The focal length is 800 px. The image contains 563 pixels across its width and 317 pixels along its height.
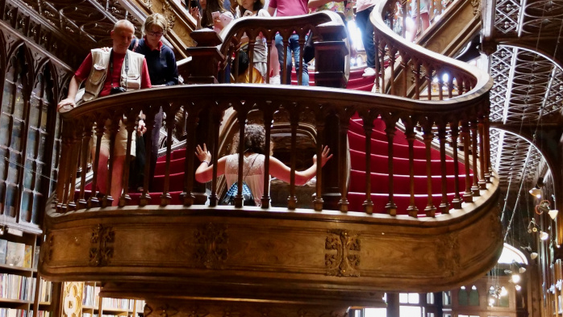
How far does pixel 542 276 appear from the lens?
17.2 m

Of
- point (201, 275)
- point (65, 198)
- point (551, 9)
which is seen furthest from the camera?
point (551, 9)

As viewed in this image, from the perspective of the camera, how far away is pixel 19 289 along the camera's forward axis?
26.2ft

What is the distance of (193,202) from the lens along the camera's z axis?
4168 millimetres

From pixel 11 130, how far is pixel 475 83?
4.85 metres

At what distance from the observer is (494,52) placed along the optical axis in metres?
8.57

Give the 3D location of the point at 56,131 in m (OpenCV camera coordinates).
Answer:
(-2.49, -0.29, 8.73)

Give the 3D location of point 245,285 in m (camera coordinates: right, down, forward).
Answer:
(-0.18, 0.61, 3.96)

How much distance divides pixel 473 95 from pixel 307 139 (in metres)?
1.56

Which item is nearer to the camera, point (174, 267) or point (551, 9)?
point (174, 267)

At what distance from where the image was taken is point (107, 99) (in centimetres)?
439

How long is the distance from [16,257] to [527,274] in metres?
13.0

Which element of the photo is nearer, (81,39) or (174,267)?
(174,267)

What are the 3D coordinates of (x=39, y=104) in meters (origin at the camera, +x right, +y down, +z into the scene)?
(-2.62, -0.58, 8.49)

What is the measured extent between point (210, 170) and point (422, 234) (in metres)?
1.20

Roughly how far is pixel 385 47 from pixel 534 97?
3.76 metres

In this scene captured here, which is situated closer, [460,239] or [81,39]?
[460,239]

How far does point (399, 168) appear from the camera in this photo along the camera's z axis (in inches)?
224

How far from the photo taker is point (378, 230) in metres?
4.08

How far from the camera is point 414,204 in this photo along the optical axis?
4.36 meters

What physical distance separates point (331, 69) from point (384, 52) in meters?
1.88

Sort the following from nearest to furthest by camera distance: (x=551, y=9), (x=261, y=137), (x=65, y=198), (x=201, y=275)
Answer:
(x=201, y=275), (x=65, y=198), (x=261, y=137), (x=551, y=9)

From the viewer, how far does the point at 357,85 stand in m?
7.81
